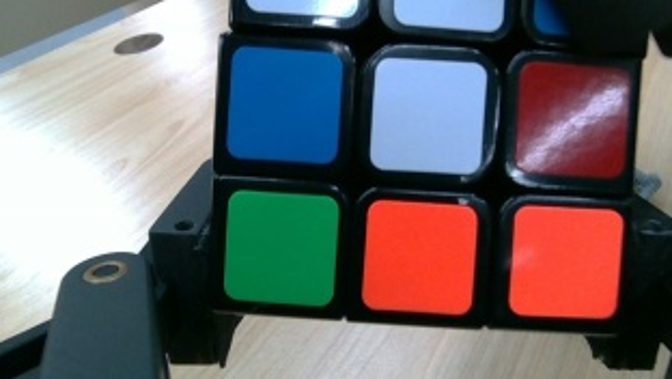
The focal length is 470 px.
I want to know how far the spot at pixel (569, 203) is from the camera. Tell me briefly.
2.7 inches from the camera.
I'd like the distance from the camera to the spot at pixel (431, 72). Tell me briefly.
About 2.7 inches.
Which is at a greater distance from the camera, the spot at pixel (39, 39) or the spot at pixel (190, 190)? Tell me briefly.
The spot at pixel (39, 39), I'd say.
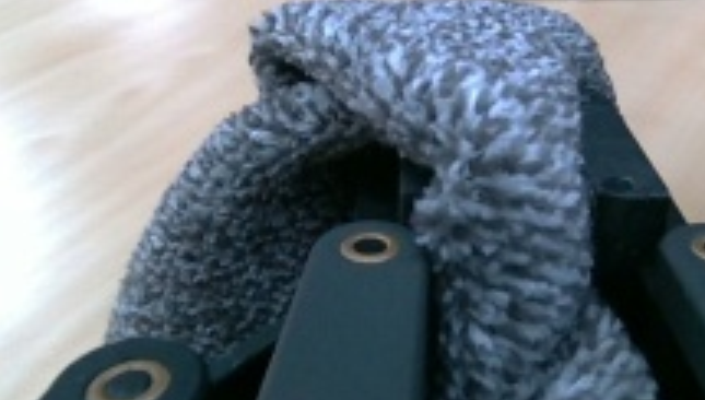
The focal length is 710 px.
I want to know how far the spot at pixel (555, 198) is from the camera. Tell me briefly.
2.8 inches from the camera.
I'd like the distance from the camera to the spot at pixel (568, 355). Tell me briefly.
About 2.8 inches.
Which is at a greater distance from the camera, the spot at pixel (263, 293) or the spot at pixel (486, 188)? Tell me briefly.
The spot at pixel (263, 293), I'd say.
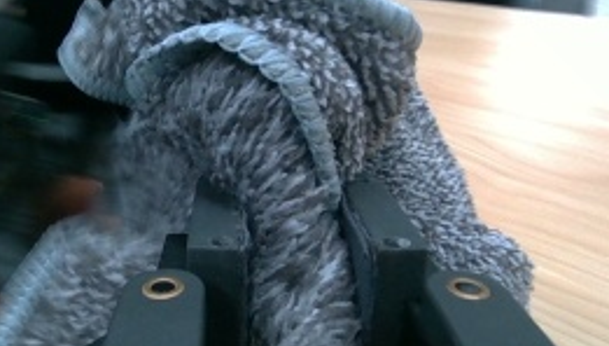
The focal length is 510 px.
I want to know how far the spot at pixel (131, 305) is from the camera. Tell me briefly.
2.6 inches from the camera.
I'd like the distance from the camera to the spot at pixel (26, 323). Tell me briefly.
About 3.4 inches.
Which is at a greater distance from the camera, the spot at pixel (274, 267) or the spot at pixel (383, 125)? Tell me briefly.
The spot at pixel (383, 125), I'd say.
